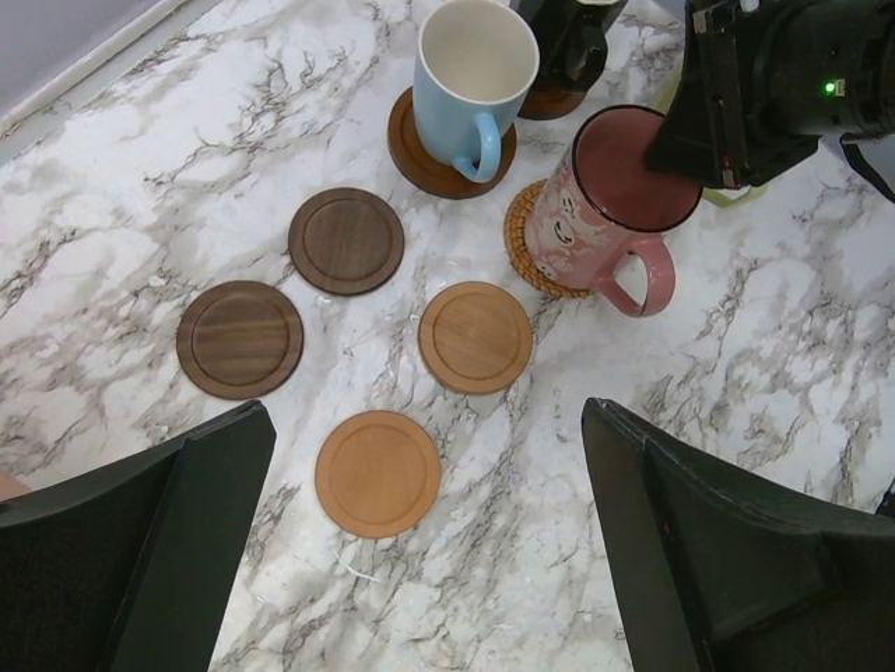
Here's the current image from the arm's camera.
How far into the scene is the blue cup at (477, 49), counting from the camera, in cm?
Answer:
about 40.4 centimeters
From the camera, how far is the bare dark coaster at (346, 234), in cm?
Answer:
about 43.0 centimeters
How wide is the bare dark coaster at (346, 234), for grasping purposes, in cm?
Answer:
about 8.7 centimeters
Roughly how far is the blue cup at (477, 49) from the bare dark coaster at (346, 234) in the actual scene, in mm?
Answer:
about 169 millimeters
